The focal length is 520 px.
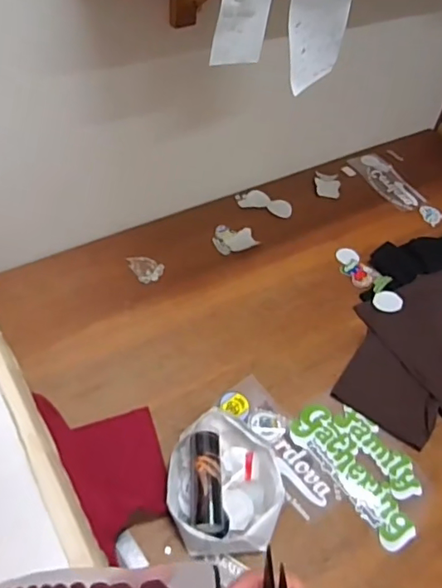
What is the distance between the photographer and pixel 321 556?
0.820 meters

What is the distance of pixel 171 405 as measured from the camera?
37.03 inches

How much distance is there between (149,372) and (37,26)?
64.6 cm

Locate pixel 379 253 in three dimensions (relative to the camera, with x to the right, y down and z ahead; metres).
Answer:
(0.367, -0.096, 1.218)

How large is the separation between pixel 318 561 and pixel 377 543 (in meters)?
0.097

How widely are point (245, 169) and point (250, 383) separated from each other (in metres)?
0.568

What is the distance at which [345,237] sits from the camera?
4.263 feet

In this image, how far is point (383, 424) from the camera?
967 mm

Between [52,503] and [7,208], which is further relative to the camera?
[7,208]

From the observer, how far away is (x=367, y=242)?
1.287m

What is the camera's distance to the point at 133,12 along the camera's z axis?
35.56 inches

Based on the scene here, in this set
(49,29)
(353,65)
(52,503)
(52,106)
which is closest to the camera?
(52,503)

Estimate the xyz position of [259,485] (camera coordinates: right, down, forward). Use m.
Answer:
(0.060, 0.294, 0.856)

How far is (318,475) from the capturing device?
896 millimetres

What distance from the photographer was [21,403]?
2.351ft

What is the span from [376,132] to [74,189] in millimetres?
941

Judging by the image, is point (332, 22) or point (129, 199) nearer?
point (332, 22)

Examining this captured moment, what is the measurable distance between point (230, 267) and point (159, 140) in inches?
12.84

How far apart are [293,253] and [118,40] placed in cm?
60.8

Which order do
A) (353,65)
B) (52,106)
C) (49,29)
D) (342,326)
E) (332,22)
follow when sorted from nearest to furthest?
(332,22) < (49,29) < (52,106) < (342,326) < (353,65)

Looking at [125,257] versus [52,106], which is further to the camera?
[125,257]

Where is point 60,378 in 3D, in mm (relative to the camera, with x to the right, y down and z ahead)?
(-282, 145, 936)

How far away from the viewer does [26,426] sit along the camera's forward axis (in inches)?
27.51
